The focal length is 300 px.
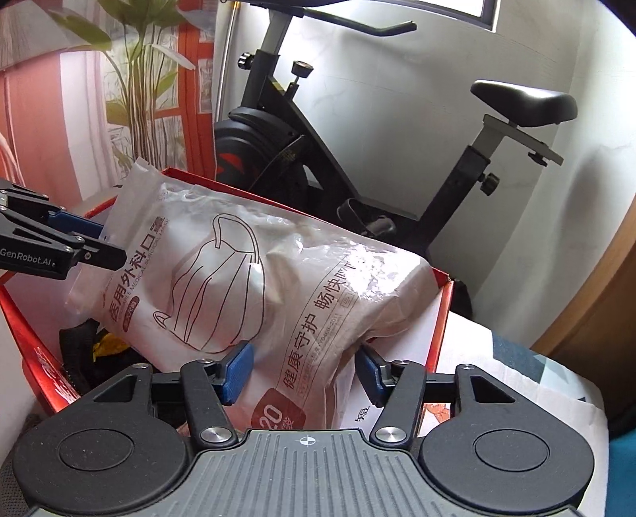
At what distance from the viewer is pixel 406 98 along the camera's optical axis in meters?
0.742

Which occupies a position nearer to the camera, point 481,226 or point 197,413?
point 197,413

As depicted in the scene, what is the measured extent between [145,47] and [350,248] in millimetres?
596

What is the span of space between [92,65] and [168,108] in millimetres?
224

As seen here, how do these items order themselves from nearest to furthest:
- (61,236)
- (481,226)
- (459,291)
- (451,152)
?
(61,236) < (451,152) < (481,226) < (459,291)

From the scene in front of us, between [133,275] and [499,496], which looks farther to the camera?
[133,275]

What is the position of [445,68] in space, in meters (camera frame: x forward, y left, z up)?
(0.627, -0.404, 0.600)

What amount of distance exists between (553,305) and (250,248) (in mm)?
546

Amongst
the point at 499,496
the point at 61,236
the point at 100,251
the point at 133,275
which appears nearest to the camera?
the point at 499,496

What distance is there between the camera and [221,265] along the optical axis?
17.6 centimetres

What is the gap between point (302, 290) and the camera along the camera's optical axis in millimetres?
143

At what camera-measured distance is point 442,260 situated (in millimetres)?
1007

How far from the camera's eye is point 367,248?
0.510 ft

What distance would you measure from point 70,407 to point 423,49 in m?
0.986

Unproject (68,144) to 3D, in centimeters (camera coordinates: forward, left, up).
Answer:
(36.8, 42.7, 24.0)

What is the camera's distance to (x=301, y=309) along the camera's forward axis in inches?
5.46

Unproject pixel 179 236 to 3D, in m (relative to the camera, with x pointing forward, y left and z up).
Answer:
(0.199, 0.090, 0.029)

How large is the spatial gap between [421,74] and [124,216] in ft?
2.841

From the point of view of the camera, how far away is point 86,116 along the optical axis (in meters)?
0.372

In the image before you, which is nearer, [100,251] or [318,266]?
[318,266]

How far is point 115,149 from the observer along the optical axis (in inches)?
18.50

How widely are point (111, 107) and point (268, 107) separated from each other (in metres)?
0.414

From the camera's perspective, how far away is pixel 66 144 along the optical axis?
1.192ft
